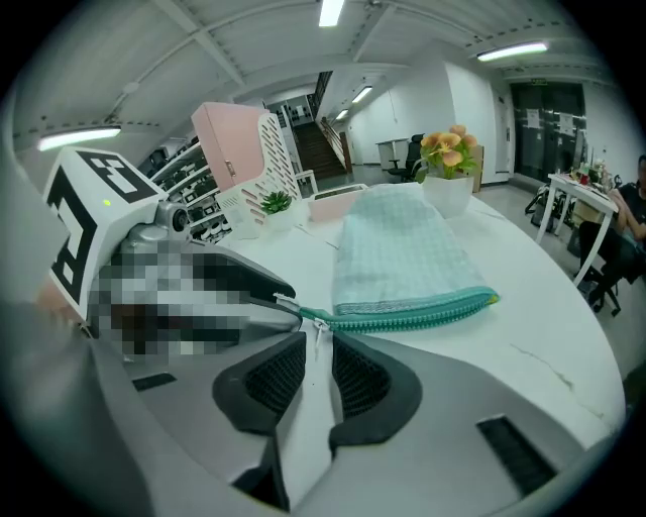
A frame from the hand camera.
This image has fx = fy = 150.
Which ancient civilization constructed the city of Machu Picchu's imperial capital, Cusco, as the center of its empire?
The Inca civilization made Cusco the center of its empire.
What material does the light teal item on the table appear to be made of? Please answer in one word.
Fabric
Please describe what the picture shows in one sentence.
A wide-angle view shows a gripper near a light teal zippered pouch on a white table, with potted plants and a pink organizer behind it in a large white room.
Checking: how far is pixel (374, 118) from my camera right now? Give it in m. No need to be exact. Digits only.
3.06
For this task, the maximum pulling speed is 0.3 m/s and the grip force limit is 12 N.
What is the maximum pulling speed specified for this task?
0.3 m/s
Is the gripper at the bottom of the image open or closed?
The gripper is slightly open, with a narrow gap between its fingers.
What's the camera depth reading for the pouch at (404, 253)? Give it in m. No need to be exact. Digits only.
0.14
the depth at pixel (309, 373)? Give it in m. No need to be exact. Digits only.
0.09
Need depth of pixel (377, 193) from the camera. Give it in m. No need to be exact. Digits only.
0.18
